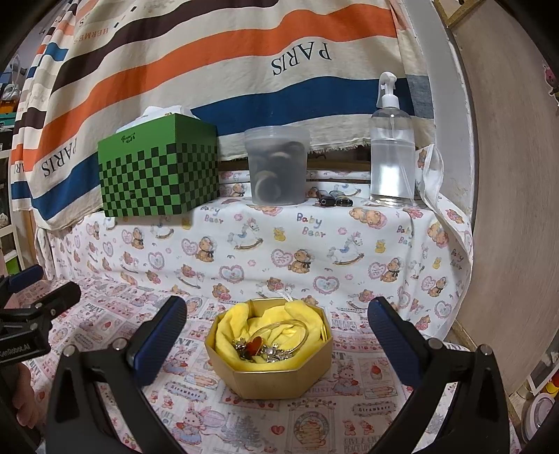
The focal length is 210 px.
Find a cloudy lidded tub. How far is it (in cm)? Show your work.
Location: (278, 164)
Endpoints: (248, 165), (306, 165)
Span in the image = 306 - 248 = 58 px
True span ~ 7.9 cm
Distance = focal length * true span / span in the image = 210 * 7.9 / 58 = 28.6 cm
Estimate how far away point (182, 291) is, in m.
0.325
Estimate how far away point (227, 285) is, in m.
0.306
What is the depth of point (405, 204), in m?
0.273
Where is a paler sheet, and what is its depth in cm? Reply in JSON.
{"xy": [314, 244], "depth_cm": 26.3}
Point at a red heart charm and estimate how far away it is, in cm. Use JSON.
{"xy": [257, 344], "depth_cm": 19.8}
